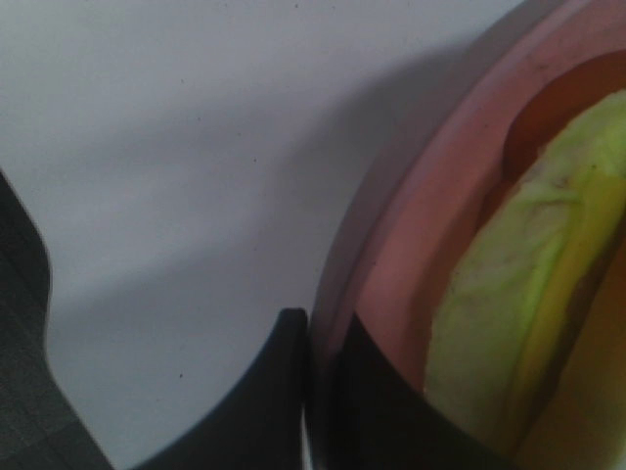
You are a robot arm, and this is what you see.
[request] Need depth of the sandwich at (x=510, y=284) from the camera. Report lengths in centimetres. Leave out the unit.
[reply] 11.0
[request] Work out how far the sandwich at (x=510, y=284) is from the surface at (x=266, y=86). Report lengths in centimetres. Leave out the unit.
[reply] 13.2
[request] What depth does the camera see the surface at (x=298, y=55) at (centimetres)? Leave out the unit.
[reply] 20.5
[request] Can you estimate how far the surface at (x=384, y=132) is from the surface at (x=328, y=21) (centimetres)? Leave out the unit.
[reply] 5.6
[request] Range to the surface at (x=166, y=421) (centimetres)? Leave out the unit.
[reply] 23.2
